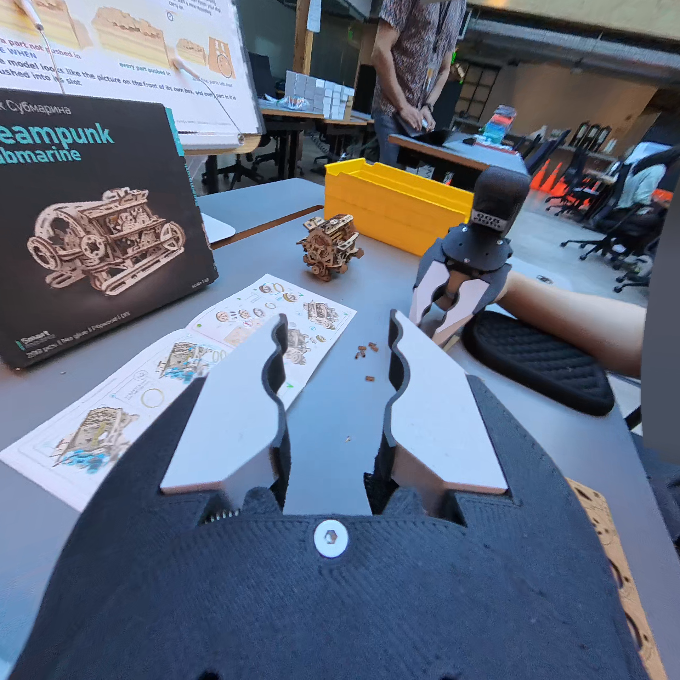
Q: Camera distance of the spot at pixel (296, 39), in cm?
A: Close to 363.3 centimetres.
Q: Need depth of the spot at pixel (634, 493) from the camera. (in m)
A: 0.262 metres, roughly.
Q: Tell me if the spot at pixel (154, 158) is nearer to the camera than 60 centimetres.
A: Yep
